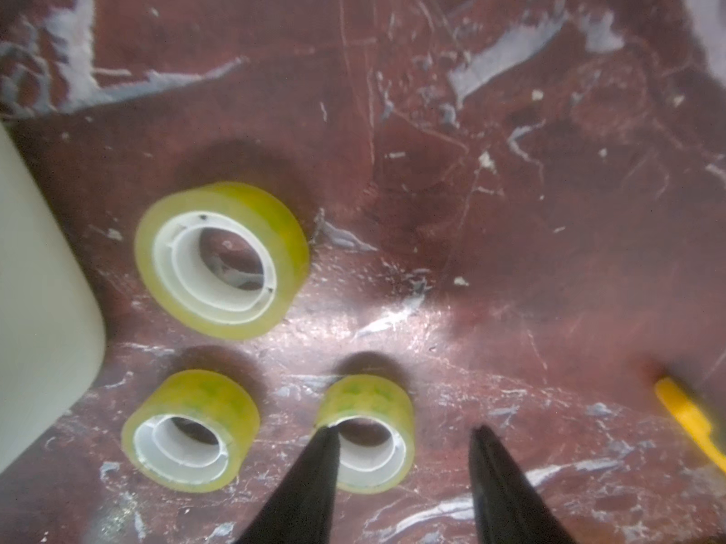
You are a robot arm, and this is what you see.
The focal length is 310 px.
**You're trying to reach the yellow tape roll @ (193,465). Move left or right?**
Left

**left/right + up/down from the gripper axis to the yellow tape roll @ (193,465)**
Left: 8.9 cm; down: 4.0 cm

